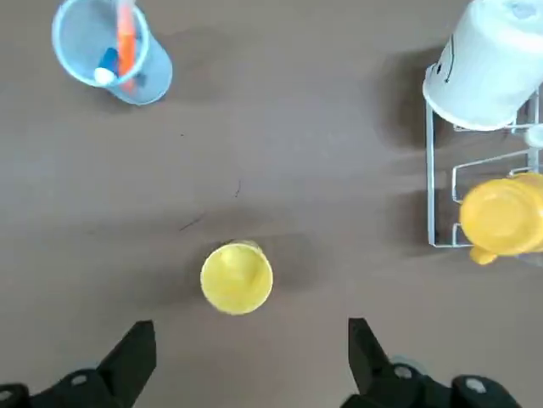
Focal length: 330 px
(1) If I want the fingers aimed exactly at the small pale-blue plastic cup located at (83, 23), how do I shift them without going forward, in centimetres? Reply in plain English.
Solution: Shift 18.3 centimetres left and 21.7 centimetres up.
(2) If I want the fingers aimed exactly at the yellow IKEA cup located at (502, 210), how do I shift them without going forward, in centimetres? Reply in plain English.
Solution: Shift 20.1 centimetres right and 3.7 centimetres up.
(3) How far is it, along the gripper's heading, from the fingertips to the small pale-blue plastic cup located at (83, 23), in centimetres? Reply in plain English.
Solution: Looks like 19.9 centimetres.
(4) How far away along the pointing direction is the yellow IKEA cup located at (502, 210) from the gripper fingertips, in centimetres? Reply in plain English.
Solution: Around 12.4 centimetres forward.
